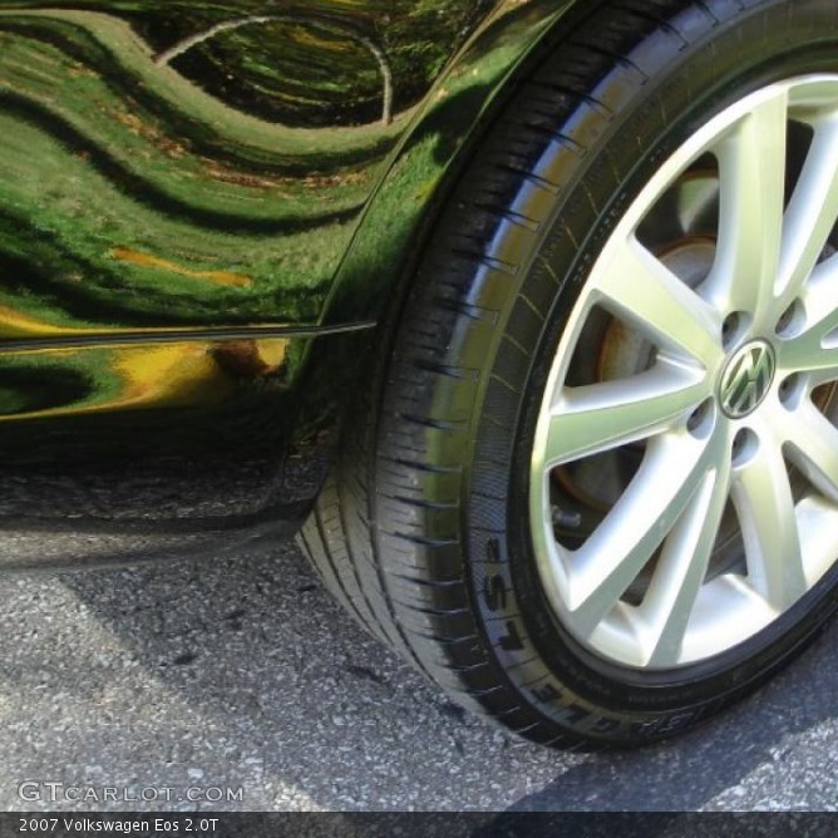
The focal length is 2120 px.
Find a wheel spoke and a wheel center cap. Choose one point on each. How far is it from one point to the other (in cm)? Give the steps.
Wheel spoke: pixel (750, 208), depth ~ 151.7 cm
Wheel center cap: pixel (747, 378), depth ~ 156.6 cm
Gap in the image plane ~ 12.1 cm
Depth gap = 156.6 - 151.7 = 4.9 cm
Distance = sqrt(gap in the image plane**2 + depth gap**2) = sqrt(12.1**2 + 4.9**2) = 13.1 cm
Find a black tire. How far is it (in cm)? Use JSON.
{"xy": [521, 295], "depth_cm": 139.7}
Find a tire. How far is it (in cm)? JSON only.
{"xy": [678, 344], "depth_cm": 150.4}
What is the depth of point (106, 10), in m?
1.21
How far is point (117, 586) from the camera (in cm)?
181.6
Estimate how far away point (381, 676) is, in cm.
172.4
